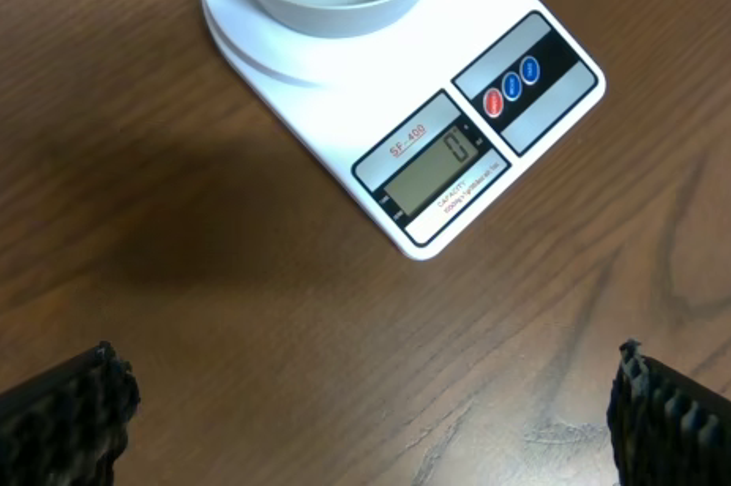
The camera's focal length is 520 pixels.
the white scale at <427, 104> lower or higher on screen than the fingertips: higher
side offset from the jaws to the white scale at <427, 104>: 2.6cm right
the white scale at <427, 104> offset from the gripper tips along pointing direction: 19.3cm
